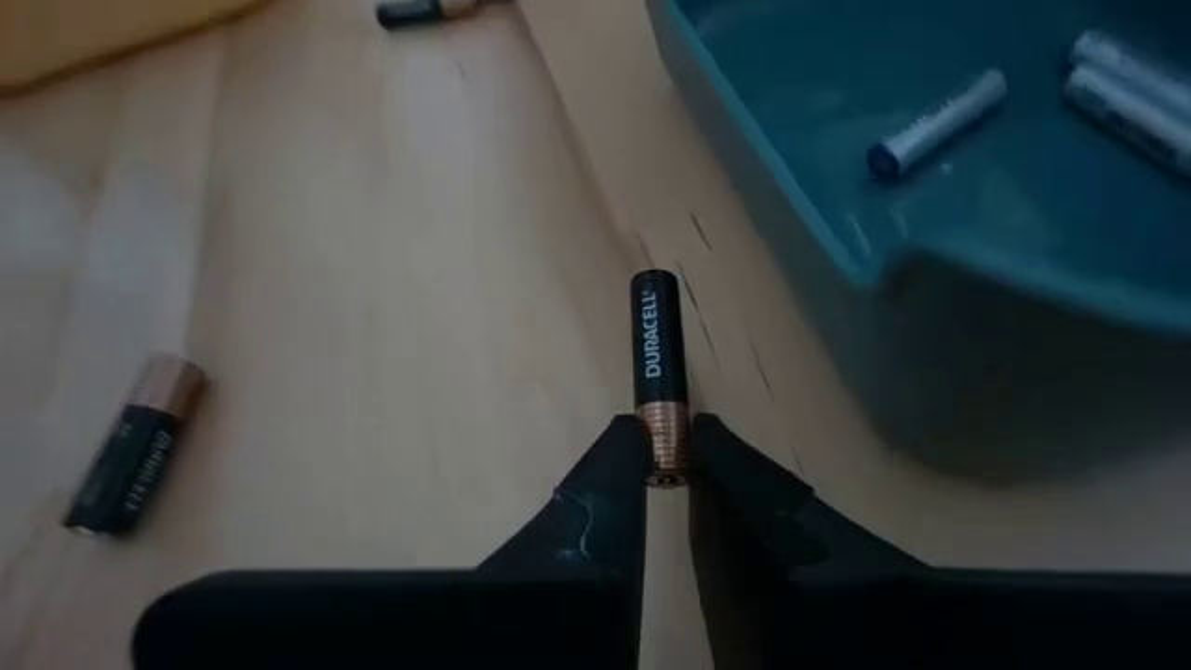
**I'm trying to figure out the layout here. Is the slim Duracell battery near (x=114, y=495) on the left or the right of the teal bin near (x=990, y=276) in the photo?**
left

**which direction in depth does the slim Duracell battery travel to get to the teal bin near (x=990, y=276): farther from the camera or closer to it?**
closer

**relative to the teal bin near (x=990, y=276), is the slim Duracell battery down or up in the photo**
down

